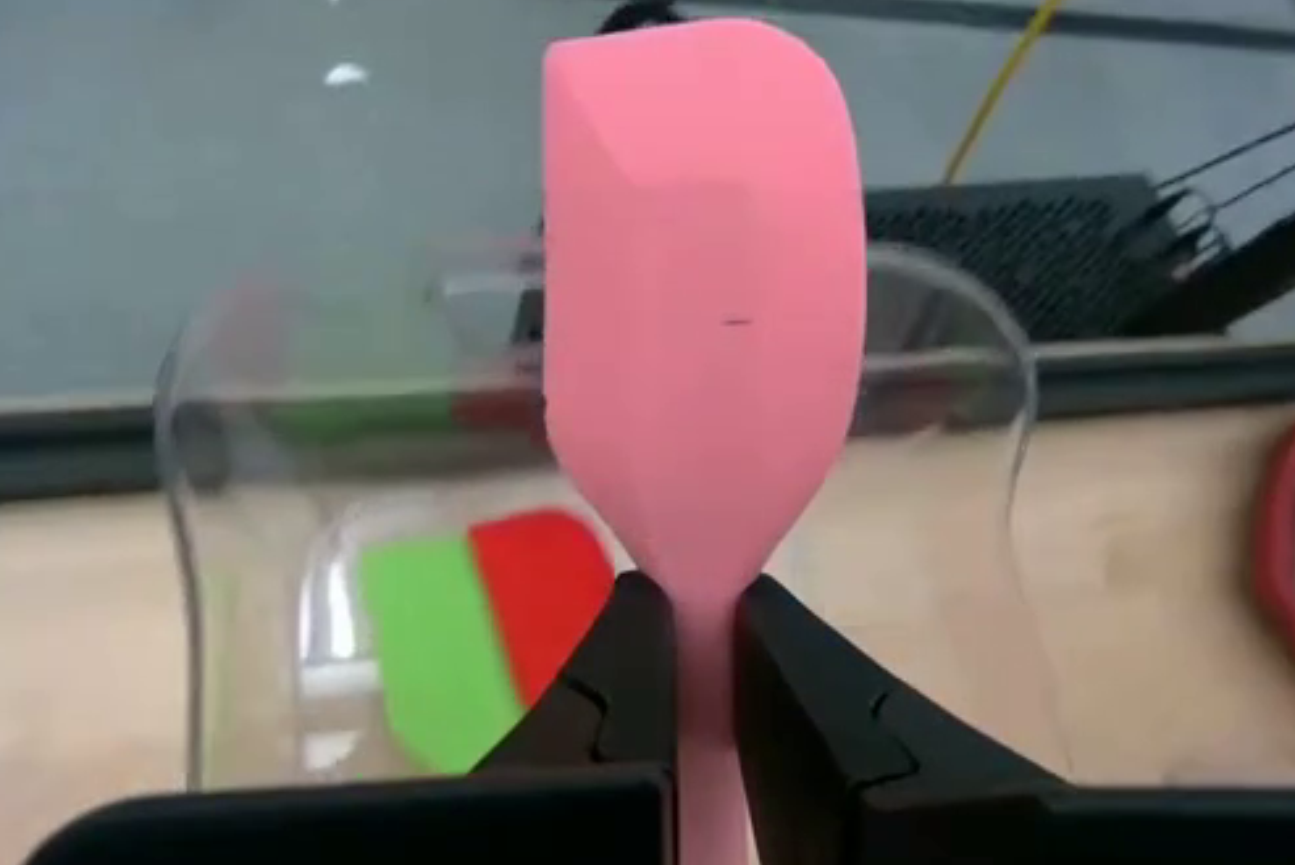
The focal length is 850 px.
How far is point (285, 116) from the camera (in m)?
0.97
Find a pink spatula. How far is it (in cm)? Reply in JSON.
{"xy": [705, 224], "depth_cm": 9.2}
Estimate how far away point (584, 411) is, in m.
0.10
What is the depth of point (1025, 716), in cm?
24.5
